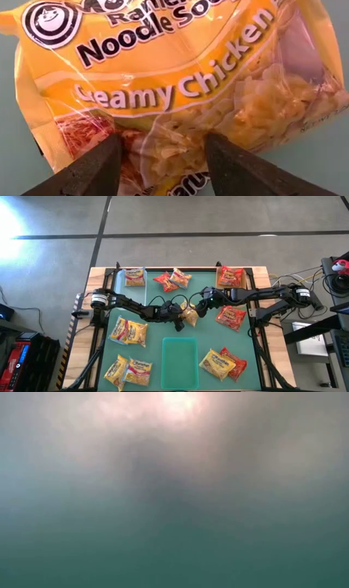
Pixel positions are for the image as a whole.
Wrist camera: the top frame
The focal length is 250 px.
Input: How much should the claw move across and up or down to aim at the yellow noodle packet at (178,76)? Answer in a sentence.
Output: To center the yellow noodle packet at (178,76) on the tool axis, the gripper moves 0.3 cm right and 3.4 cm up.
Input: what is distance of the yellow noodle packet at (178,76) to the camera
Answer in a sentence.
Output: The range from the camera to the yellow noodle packet at (178,76) is 8.8 cm.
